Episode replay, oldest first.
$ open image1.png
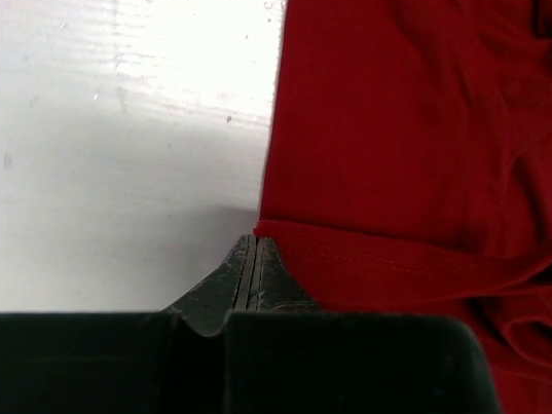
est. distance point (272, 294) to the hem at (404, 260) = 11 centimeters.
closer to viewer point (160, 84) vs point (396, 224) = Point (160, 84).
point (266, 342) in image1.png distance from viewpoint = 3 centimeters.
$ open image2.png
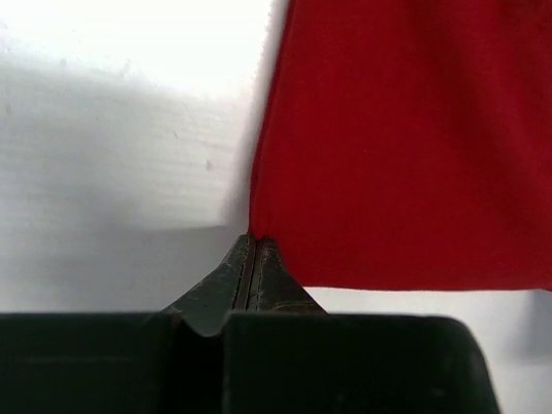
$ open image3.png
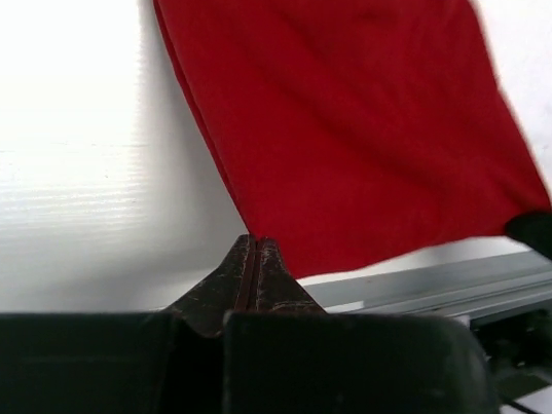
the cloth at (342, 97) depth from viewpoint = 24 centimeters.
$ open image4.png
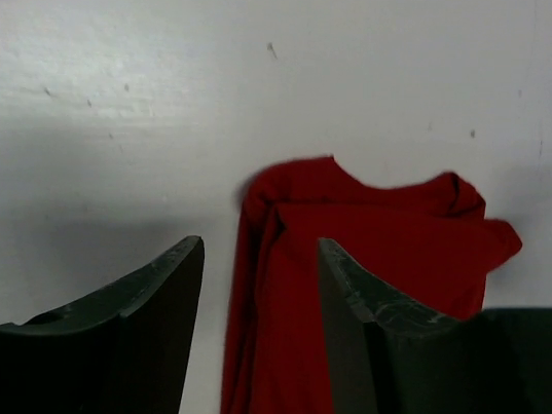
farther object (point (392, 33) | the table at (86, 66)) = Point (392, 33).
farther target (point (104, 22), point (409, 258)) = Point (409, 258).
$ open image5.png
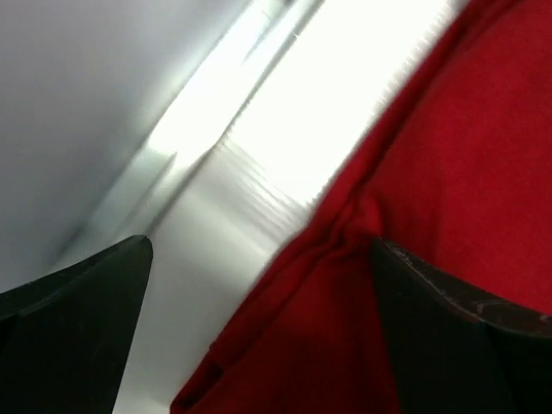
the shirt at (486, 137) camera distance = 15 centimeters.
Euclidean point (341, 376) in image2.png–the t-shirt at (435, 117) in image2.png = 16 centimeters.
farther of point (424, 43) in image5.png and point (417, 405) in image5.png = Point (424, 43) in image5.png.
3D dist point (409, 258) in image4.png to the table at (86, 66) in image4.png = 24 centimeters.
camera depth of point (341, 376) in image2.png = 3 centimeters.
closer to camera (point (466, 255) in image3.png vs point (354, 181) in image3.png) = Point (354, 181) in image3.png.
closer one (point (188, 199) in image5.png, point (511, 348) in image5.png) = Point (511, 348) in image5.png.
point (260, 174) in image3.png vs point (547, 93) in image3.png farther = Point (547, 93) in image3.png.
